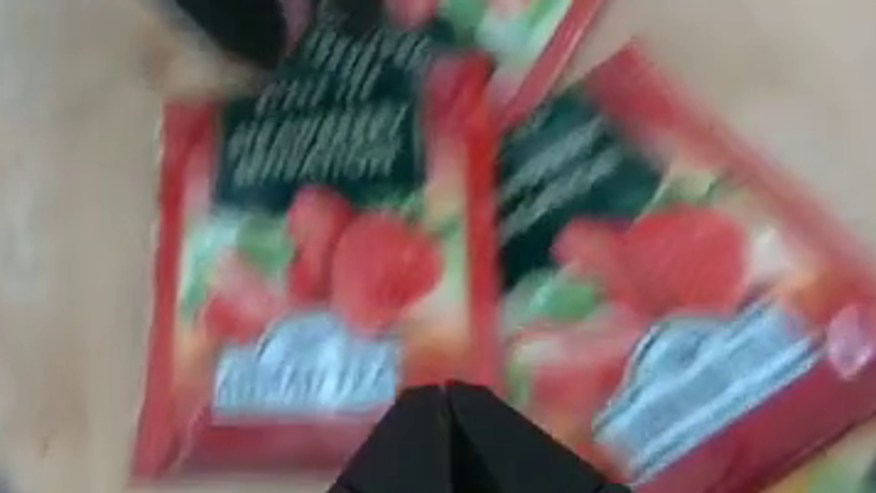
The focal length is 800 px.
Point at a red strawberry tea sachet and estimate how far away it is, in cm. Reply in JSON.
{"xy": [712, 342], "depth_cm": 12.0}
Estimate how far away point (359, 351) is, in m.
0.137
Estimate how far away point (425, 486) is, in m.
0.074
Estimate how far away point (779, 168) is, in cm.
13.4
